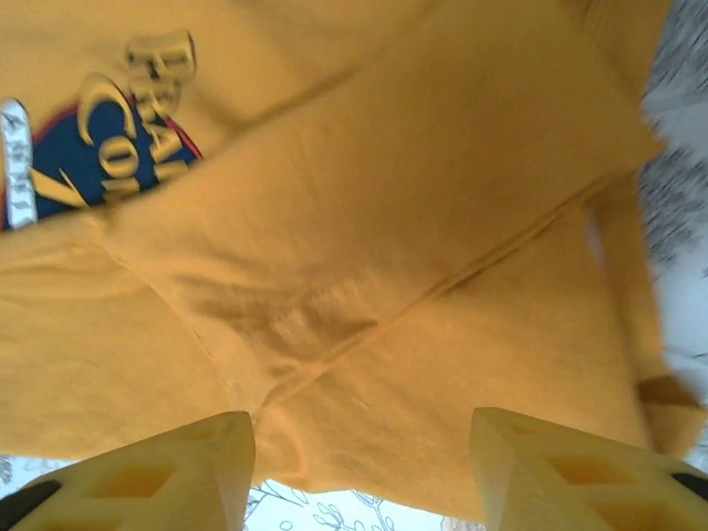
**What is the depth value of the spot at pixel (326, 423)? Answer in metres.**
0.156 m

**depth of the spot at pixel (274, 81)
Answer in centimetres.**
18.2 cm

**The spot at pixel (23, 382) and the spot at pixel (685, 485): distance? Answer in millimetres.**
291 mm

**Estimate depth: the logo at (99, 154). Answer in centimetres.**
21.3 cm

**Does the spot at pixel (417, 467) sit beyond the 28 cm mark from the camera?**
No

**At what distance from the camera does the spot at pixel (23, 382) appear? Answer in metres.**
0.235 m

